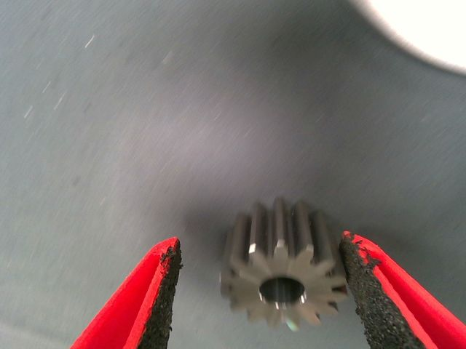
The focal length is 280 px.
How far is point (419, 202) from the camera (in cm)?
9.5
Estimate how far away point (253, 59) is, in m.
0.08
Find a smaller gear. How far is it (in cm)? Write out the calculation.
Position in the image: (280, 279)
Endpoints: (225, 256), (344, 271)
Apparent span = sqrt((344 - 225)**2 + (271 - 256)**2) = 120 px
True span ~ 3.7 cm
Depth = focal length * true span / apparent span = 280 * 3.7 / 120 = 8.6 cm
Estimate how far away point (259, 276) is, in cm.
8.5
